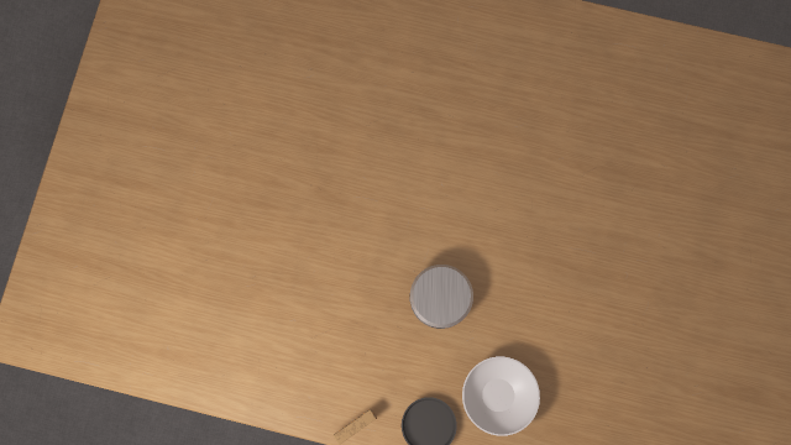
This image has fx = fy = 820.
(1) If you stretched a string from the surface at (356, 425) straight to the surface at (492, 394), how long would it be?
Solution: 0.19 metres
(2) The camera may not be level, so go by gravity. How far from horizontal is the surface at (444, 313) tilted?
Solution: 0°
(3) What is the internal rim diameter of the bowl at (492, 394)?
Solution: 0.10 metres
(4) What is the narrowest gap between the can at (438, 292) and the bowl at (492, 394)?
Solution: 0.06 metres
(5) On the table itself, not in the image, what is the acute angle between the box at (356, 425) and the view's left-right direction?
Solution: 35°
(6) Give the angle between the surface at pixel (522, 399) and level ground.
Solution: 32°
